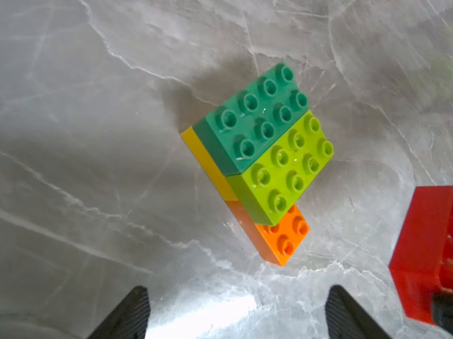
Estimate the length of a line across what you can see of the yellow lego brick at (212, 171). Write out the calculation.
True size ≈ 4.8 cm
Edge pixels: (185, 130), (232, 201)
Apparent size = √((232 − 185)² + (201 − 130)²) = 85 px
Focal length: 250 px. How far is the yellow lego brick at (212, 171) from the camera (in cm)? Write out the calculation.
Depth = focal length × true size / apparent size = 250 × 4.8 / 85 = 14.1 cm
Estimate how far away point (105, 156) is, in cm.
12.9
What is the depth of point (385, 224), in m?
0.243
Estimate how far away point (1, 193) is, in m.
0.108
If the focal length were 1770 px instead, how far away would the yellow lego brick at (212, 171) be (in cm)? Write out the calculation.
Depth = focal length × true size / apparent size = 1770 × 4.8 / 85 = 100.0 cm
